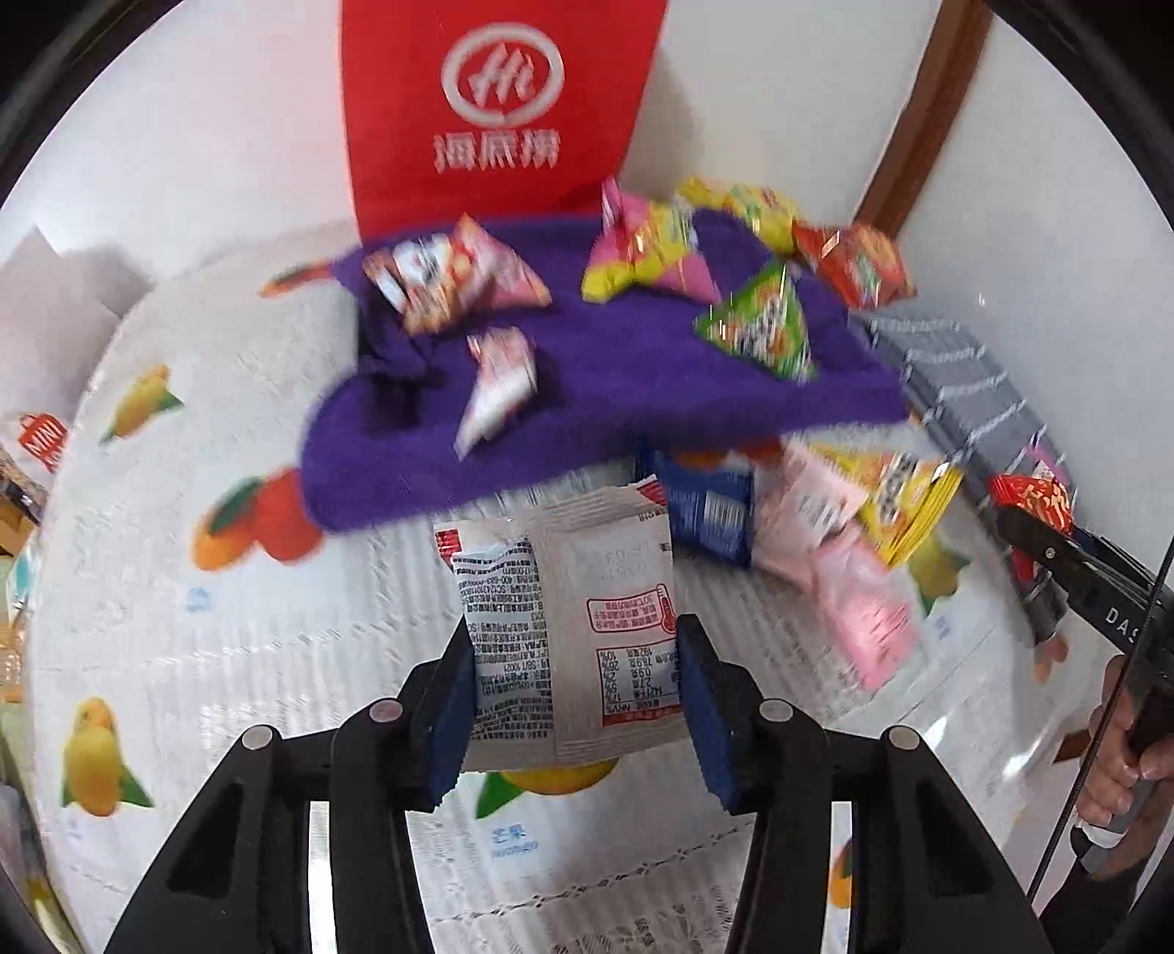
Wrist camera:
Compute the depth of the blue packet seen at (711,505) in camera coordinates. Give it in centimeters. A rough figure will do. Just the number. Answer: 20
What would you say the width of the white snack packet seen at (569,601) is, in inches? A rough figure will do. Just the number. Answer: 2
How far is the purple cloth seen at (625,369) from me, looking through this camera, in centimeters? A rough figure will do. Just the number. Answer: 25
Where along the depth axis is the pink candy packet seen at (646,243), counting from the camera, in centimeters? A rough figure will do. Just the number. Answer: 27
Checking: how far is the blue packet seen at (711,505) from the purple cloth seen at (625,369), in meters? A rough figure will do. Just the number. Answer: 0.10
